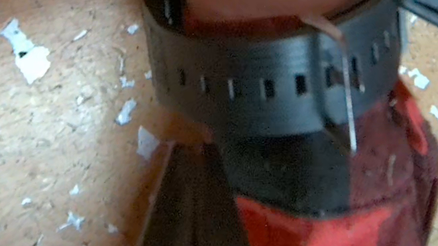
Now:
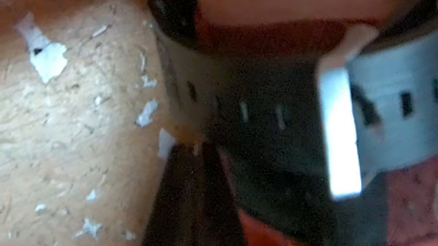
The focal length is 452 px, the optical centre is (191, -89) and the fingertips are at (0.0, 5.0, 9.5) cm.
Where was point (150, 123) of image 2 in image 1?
[129, 120]
